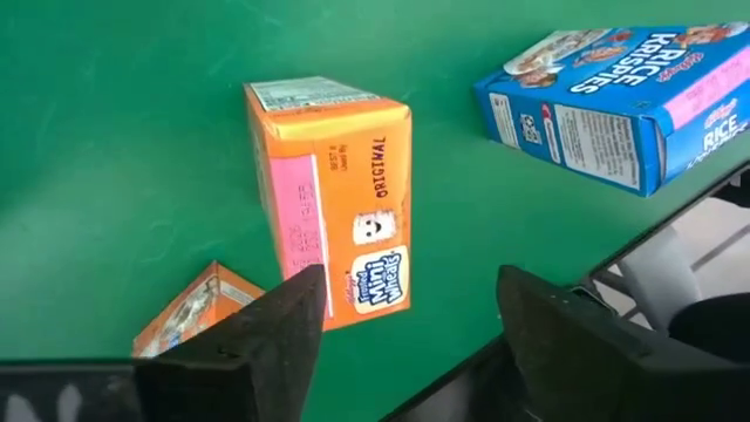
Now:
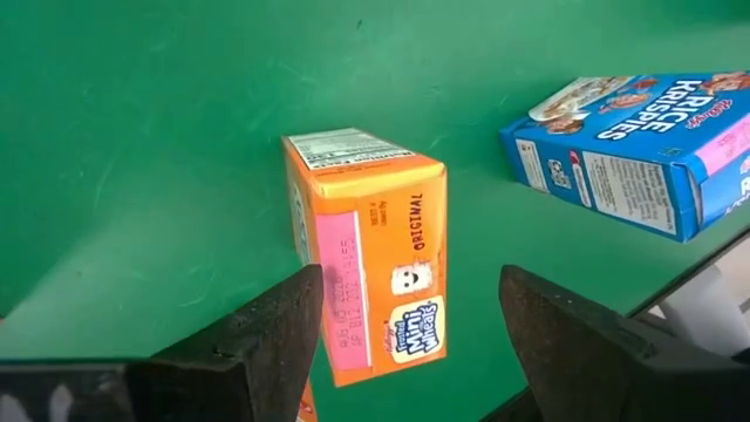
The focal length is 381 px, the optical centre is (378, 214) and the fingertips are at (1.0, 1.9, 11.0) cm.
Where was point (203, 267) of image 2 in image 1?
[163, 223]
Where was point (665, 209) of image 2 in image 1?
[630, 163]
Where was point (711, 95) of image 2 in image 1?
[684, 48]
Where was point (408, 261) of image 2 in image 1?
[370, 210]
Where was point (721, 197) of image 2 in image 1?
[684, 152]
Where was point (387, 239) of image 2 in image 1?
[348, 186]
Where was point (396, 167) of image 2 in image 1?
[358, 109]
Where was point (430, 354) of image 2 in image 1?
[394, 305]
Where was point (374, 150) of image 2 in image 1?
[337, 94]
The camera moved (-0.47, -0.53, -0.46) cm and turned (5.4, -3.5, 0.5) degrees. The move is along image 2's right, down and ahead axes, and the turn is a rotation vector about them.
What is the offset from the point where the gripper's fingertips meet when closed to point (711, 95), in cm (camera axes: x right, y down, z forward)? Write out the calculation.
In image 1: (684, 48)
Lens distortion: small
Without the rotation = (684, 48) rotated by (-5.4, 3.5, -0.5) degrees = (710, 79)
Parallax in y = 79 - 95 = -16 px
Pixels from centre = 79 - 214 = -135 px
Depth = (focal length * move down - pixels from centre * move ahead) / parallax = (381 * (-0.53) - (-135) * (-0.46)) / (-16) = (-201.93 - 62.1) / (-16) = -264.03 / (-16) = 16.5 cm
Right of the camera ~ 14.7 cm
Down from the camera ~ -5.2 cm
From the fingertips = (right, down, depth) - fingertips = (14.7, -5.2, 16.5) - (1.0, 1.9, 11.0) = (13.7, -7.1, 5.5) cm
Between the fingers? no
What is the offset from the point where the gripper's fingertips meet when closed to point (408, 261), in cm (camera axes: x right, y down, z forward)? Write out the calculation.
In image 1: (370, 210)
Lens distortion: small
Without the rotation = (370, 210) rotated by (-5.4, 3.5, -0.5) degrees = (393, 246)
Parallax in x = 393 - 408 = -15 px
Pixels from centre = 393 - 378 = 15 px
Depth = (focal length * move right - pixels from centre * move ahead) / parallax = (381 * (-0.47) - 15 * (-0.46)) / (-15) = (-179.07 - (-6.9)) / (-15) = -172.17 / (-15) = 11.5 cm
Right of the camera = (x - centre x) * depth / focal length = (408 - 378) * 11.5 / 381 = 0.9 cm
Down from the camera = (y - centre y) * depth / focal length = (261 - 214) * 11.5 / 381 = 1.4 cm
From the fingertips = (right, down, depth) - fingertips = (0.9, 1.4, 11.5) - (1.0, 1.9, 11.0) = (-0.1, -0.5, 0.5) cm
Between the fingers? maybe
